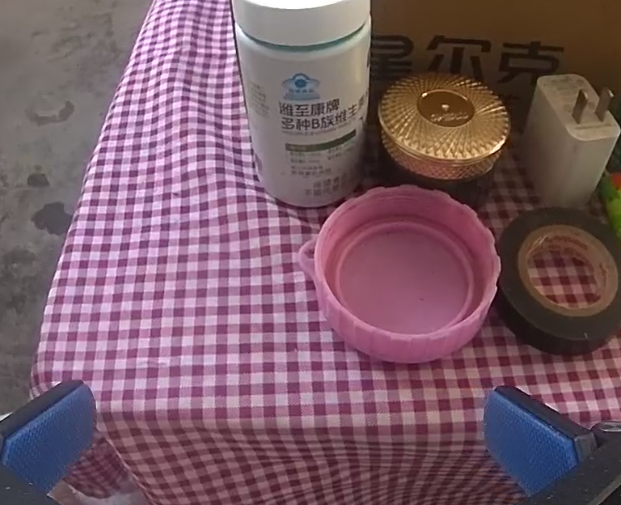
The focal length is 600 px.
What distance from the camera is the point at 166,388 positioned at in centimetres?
22.0

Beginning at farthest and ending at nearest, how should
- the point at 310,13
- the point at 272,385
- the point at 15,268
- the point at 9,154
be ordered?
1. the point at 9,154
2. the point at 15,268
3. the point at 272,385
4. the point at 310,13

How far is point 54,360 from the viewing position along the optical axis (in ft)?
0.741

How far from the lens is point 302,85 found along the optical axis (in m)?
0.213

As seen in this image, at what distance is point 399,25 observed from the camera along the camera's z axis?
0.247 metres

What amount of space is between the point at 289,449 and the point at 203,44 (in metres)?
0.244

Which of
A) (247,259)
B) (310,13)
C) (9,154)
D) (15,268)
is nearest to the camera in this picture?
(310,13)

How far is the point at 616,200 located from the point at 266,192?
16.1 centimetres

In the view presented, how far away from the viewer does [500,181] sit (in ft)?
0.902

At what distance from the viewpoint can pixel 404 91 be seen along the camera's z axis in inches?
9.86

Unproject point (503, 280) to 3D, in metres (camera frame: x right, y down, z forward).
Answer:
(0.076, 0.011, 0.229)

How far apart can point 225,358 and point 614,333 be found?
0.502 feet

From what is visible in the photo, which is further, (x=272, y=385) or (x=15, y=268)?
(x=15, y=268)

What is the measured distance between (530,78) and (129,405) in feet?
0.748

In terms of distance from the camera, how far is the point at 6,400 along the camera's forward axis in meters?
0.719

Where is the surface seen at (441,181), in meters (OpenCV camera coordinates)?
(0.053, -0.029, 0.240)

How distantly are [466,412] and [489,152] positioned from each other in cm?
10.1

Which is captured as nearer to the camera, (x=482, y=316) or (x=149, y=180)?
(x=482, y=316)

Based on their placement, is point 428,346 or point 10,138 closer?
point 428,346

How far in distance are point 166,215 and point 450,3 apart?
6.17 inches

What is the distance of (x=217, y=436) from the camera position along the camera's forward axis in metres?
0.217

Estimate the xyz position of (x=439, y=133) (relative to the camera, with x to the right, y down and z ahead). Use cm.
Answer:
(5.2, -4.8, 23.6)

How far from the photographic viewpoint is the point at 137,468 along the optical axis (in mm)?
242
